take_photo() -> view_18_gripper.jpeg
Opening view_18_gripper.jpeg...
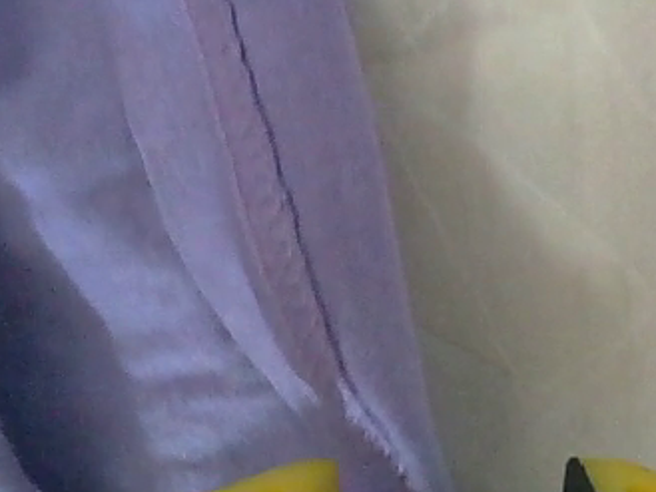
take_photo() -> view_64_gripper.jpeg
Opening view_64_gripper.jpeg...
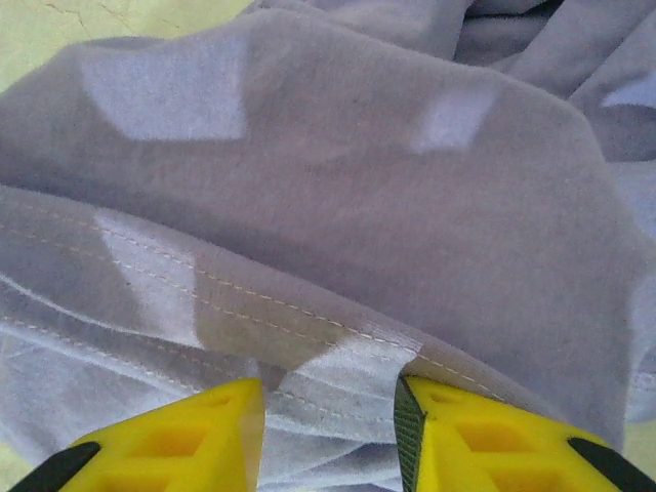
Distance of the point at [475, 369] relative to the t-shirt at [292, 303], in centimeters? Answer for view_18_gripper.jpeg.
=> They're about 4.0 cm apart.
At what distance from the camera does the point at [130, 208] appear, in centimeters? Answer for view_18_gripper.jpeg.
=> 12.2 cm from the camera.
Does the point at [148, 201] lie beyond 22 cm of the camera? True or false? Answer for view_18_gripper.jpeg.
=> false
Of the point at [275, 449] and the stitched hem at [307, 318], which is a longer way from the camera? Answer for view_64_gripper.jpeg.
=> The point at [275, 449] is the more distant one.
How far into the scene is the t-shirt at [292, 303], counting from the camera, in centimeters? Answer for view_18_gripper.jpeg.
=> Close to 10.7 cm.
